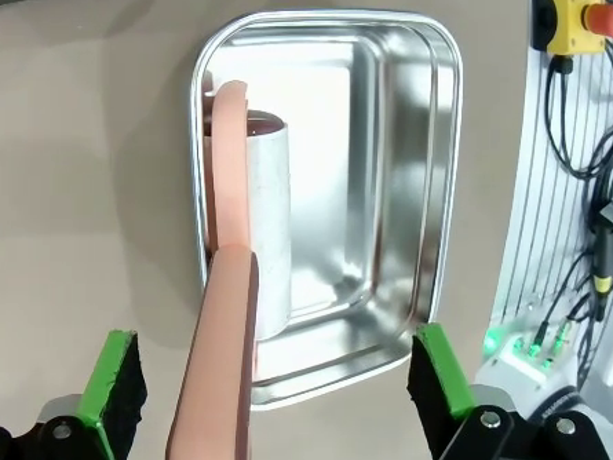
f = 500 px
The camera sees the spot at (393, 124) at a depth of 26.1 cm.
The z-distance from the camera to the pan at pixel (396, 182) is 27.2 cm.
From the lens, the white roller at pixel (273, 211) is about 21.0 cm away.
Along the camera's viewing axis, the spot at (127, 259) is 23.9 cm out.
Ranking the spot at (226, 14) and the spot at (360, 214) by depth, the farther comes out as the spot at (360, 214).
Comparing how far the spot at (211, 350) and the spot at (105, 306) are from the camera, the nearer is the spot at (211, 350).
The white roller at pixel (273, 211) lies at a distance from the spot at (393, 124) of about 9.3 cm.
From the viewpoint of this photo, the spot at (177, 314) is 26.3 cm away.
